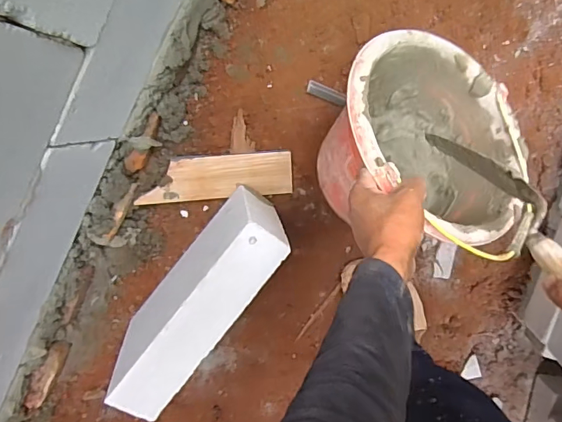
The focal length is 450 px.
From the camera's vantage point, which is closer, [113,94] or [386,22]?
[113,94]

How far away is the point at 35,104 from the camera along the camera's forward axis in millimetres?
445

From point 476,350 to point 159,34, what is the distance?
2.882ft

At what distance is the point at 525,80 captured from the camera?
749 mm

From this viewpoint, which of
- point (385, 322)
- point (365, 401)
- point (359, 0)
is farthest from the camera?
point (359, 0)

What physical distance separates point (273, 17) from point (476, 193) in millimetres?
435

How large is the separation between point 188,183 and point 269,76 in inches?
8.97

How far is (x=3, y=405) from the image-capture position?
2.561 ft

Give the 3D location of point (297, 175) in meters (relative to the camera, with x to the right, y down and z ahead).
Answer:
(0.034, -0.067, 0.811)

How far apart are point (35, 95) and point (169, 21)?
28.3 cm

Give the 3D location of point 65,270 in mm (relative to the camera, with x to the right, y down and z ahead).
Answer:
(-320, 85, 750)

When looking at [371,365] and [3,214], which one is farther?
[3,214]

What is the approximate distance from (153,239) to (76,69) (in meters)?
0.412

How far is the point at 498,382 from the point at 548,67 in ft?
2.275

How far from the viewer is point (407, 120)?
709mm

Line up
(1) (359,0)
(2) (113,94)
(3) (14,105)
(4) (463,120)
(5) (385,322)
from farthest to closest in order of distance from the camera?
(1) (359,0)
(4) (463,120)
(2) (113,94)
(3) (14,105)
(5) (385,322)

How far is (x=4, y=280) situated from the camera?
0.574m

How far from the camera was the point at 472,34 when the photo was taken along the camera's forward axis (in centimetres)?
72.4

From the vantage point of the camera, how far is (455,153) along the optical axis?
542 millimetres

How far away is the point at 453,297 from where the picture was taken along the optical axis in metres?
0.874

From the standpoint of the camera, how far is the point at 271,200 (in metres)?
0.824

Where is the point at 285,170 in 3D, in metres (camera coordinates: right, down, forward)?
(0.012, -0.074, 0.800)

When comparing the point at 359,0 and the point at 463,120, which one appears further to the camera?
the point at 359,0
